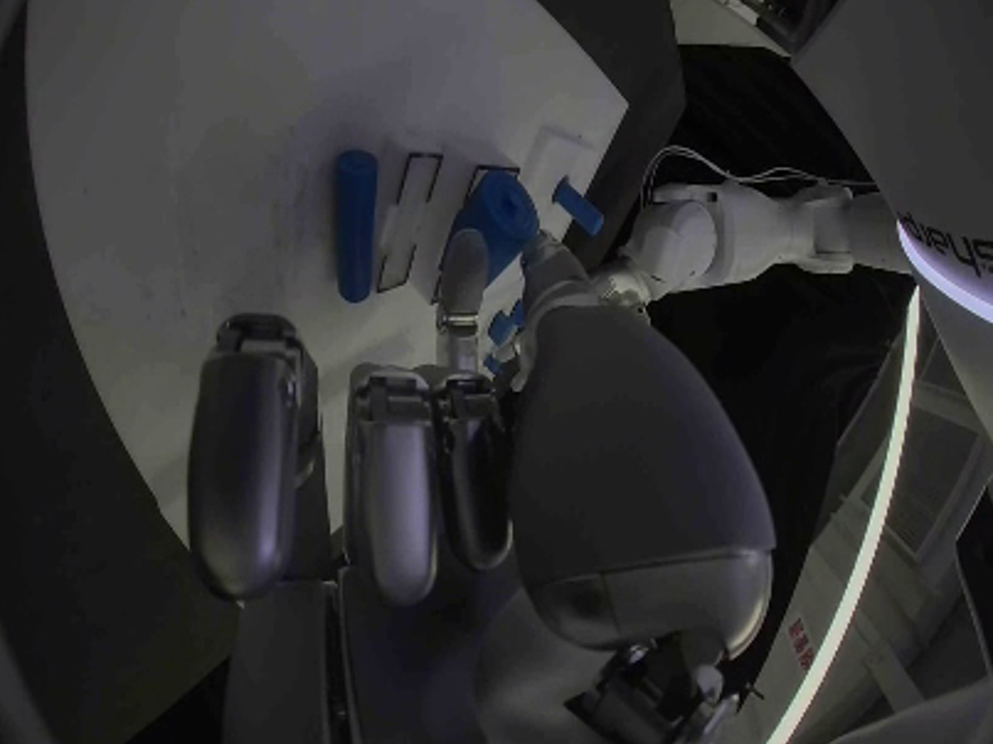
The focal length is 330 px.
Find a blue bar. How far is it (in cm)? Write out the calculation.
Pixel: (358, 225)
Opposite edges: (356, 149), (356, 301)
Span in pixels = 301 − 149 = 152 px
Actual span ≈ 5.1 cm
Depth = focal length × actual span / span in pixels = 330 × 5.1 / 152 = 11.1 cm
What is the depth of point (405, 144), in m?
0.121
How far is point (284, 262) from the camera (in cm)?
10.4
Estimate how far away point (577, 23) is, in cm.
15.8
